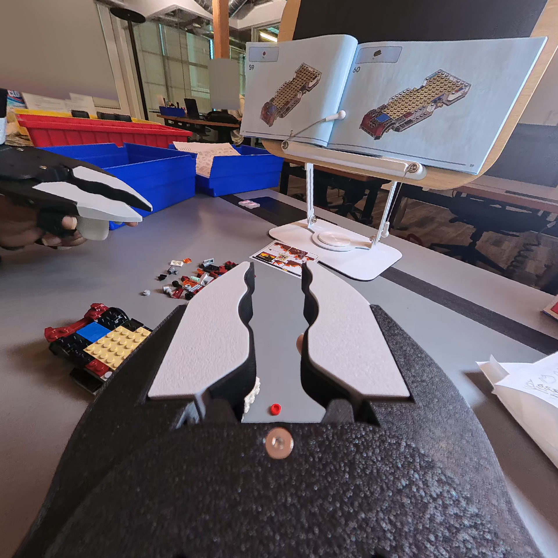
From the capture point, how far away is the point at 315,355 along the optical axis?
0.07m

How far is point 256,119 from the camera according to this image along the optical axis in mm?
397

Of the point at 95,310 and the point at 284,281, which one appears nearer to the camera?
the point at 95,310

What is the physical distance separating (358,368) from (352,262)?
1.141 ft

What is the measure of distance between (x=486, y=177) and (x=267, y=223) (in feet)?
6.29

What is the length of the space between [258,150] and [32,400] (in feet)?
2.76

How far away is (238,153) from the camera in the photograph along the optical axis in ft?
2.56

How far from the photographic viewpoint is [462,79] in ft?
0.85

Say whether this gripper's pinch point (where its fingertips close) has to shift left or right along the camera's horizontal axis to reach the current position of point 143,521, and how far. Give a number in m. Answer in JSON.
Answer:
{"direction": "left", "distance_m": 0.023}

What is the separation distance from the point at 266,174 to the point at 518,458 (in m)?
0.76

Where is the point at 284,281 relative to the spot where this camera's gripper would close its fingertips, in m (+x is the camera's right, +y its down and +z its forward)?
(0.009, 0.012, 0.193)

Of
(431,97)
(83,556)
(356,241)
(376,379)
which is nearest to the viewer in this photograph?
(83,556)

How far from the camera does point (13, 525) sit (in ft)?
0.40

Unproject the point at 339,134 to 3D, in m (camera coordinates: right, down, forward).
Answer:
(0.085, -0.203, 0.328)

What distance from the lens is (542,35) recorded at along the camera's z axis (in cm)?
22.9

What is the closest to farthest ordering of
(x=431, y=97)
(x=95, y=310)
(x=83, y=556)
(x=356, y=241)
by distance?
(x=83, y=556) → (x=95, y=310) → (x=431, y=97) → (x=356, y=241)

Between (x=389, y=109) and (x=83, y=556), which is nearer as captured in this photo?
(x=83, y=556)

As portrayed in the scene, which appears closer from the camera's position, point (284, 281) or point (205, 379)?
point (205, 379)

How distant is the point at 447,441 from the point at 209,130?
4.00m

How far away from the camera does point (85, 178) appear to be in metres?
0.26

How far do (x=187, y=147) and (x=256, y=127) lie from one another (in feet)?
1.33

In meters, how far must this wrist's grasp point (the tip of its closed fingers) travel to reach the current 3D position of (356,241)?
0.35

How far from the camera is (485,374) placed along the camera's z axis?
8.69 inches

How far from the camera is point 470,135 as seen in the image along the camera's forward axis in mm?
262

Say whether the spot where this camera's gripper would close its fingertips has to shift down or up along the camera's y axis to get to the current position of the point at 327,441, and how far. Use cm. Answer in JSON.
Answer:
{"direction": "down", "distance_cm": 4.3}

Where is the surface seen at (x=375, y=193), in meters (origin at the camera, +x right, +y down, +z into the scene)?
(0.790, -0.702, 1.926)

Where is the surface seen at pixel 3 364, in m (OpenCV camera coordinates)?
(-0.229, 0.071, 0.194)
